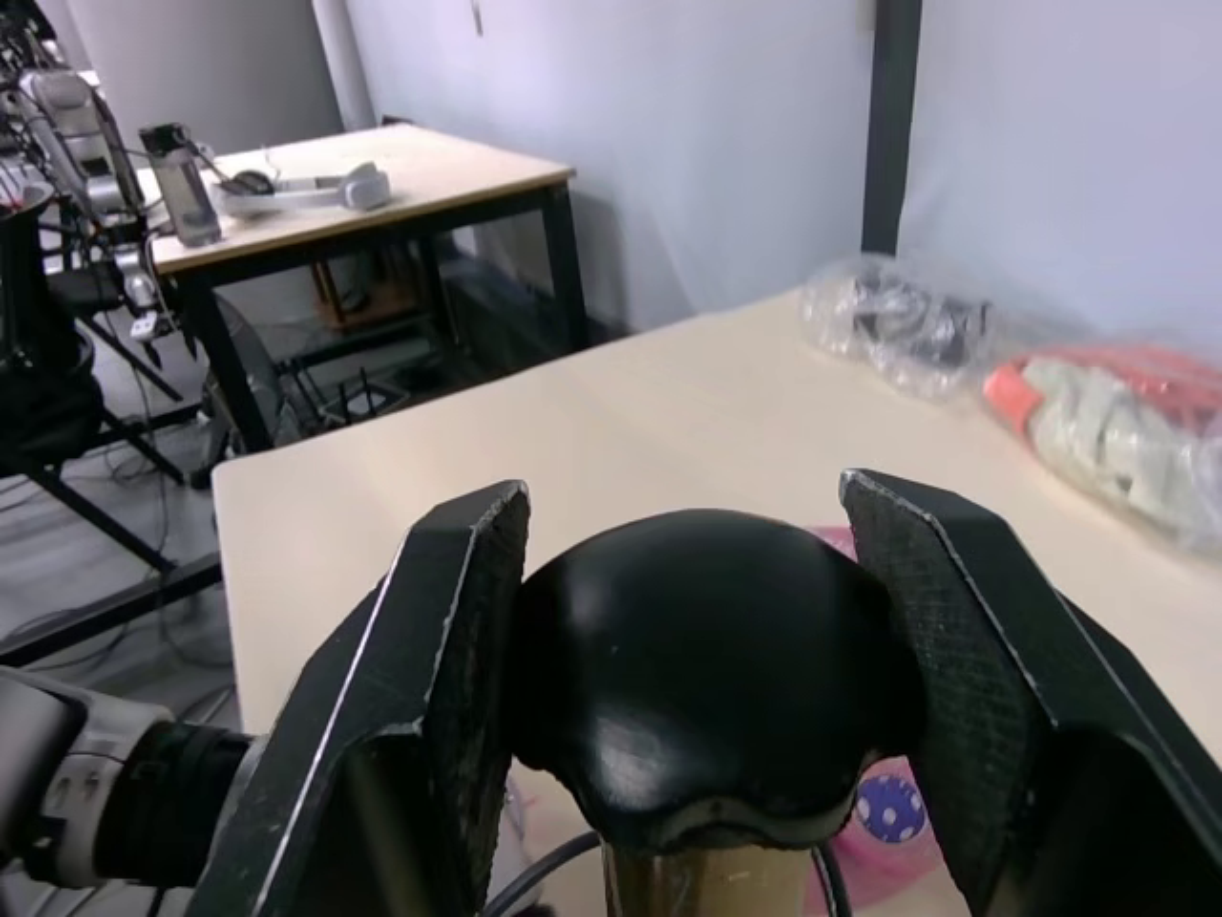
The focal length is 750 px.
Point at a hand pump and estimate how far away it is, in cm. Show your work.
Location: (695, 669)
Opposite edges: (508, 713), (923, 713)
Apparent size = 923 - 508 = 415 px
Physical size ≈ 4.2 cm
Depth = focal length * physical size / apparent size = 750 * 4.2 / 415 = 7.6 cm
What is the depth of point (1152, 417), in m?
0.520
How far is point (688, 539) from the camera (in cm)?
8.3
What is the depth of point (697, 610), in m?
0.074
